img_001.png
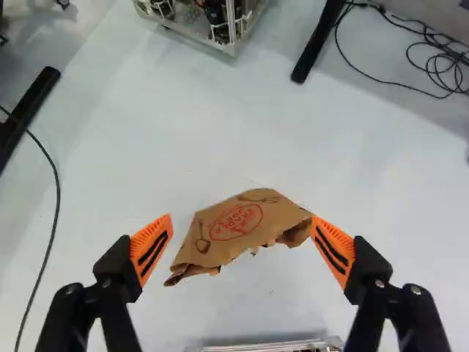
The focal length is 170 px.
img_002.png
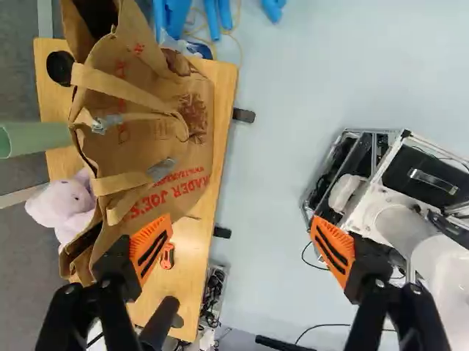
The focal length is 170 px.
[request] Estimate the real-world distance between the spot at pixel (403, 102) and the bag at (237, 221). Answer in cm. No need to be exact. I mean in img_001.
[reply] 90 centimetres
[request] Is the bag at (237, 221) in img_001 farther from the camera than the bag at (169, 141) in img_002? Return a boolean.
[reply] True
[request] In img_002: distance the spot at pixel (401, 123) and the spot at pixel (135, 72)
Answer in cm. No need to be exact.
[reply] 136 centimetres
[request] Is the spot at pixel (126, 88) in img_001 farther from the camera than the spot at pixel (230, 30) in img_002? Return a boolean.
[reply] False
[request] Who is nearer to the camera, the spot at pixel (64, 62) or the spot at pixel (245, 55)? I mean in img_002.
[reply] The spot at pixel (64, 62)
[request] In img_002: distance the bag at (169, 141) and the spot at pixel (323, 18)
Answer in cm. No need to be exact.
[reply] 116 centimetres
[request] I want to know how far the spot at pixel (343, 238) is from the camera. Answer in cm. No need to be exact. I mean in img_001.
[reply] 14 centimetres
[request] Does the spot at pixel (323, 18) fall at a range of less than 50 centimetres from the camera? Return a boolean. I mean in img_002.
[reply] False
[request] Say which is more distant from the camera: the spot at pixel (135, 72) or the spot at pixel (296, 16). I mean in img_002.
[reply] The spot at pixel (296, 16)
